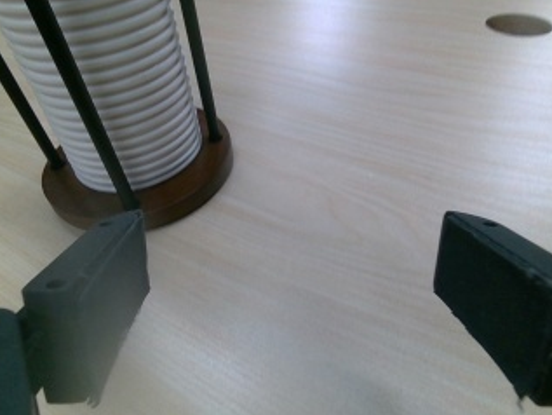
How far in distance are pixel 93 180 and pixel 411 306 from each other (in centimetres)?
15.7

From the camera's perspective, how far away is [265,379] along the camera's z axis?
0.442 ft

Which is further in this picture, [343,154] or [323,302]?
[343,154]

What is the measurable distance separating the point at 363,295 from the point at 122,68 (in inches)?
5.29

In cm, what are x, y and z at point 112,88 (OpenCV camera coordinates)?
(-6.7, -4.9, 15.2)

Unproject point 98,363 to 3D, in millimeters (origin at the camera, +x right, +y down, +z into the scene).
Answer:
(-34, 29, 70)

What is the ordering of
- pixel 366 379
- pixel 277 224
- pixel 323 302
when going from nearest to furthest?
pixel 366 379
pixel 323 302
pixel 277 224

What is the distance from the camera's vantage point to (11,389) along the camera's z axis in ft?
0.147

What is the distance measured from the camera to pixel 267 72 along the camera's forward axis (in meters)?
0.294

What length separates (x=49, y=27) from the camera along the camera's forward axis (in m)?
0.118

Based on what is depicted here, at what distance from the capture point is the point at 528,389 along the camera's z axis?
0.234 feet

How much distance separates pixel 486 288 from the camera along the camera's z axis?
0.266ft

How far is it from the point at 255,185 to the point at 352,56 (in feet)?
0.538

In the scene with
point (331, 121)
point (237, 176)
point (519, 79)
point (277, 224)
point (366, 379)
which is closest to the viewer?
point (366, 379)

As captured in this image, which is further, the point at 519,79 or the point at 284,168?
the point at 519,79

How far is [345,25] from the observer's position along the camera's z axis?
0.349 m

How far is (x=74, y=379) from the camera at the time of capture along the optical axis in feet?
0.217

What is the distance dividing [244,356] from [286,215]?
7.3 cm

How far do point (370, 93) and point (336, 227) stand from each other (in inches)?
4.95

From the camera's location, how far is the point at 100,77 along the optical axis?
14.8 centimetres

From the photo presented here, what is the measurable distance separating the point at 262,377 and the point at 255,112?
0.572 ft

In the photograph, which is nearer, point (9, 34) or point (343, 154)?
point (9, 34)

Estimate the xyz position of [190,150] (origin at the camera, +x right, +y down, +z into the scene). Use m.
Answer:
(-0.045, -0.030, 0.199)
